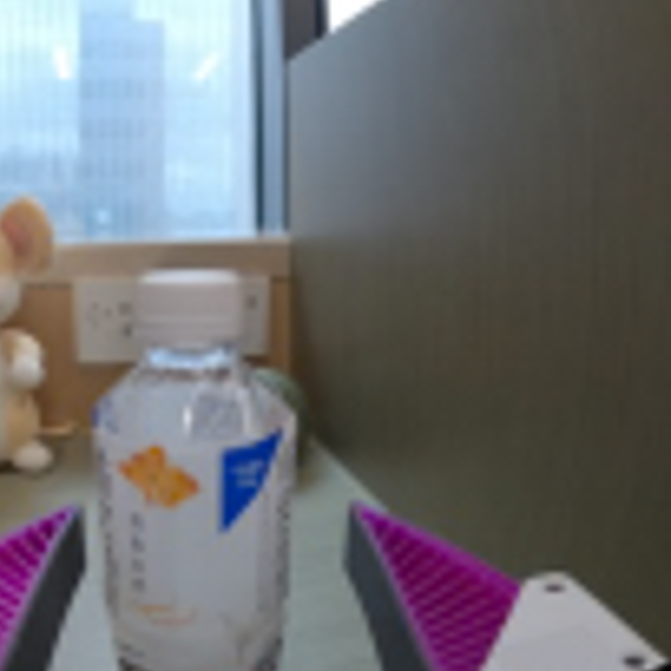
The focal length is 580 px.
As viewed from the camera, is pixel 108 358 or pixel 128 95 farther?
pixel 128 95

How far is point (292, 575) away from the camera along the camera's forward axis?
36.5 centimetres

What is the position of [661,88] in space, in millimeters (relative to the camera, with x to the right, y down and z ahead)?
(136, -90, 184)

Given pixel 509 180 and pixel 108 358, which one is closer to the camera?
pixel 509 180

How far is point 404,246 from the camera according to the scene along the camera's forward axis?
0.407 metres

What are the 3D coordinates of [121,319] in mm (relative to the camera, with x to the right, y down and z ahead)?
(-219, -16, 566)

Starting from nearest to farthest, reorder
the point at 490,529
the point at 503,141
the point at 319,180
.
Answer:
the point at 503,141
the point at 490,529
the point at 319,180

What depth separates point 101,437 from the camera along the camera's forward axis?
158 millimetres

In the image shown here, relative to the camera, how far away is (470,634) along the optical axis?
9.7cm

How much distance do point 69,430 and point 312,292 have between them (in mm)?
298

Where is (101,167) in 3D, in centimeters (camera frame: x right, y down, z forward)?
(-49.1, -36.0, 112.3)

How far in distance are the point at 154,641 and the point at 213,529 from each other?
5.0 cm

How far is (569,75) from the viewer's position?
23.2 cm

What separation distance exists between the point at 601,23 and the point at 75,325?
53.3 centimetres

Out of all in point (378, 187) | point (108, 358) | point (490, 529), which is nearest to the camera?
point (490, 529)

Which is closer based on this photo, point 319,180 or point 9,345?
point 9,345

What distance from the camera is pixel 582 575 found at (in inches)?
9.84

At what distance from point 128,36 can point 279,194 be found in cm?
49.4

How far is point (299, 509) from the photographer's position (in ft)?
1.488

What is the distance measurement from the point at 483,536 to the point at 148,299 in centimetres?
26.3

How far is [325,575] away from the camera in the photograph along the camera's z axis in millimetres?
365

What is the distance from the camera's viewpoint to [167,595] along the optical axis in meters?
0.157

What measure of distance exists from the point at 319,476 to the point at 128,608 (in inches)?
14.08
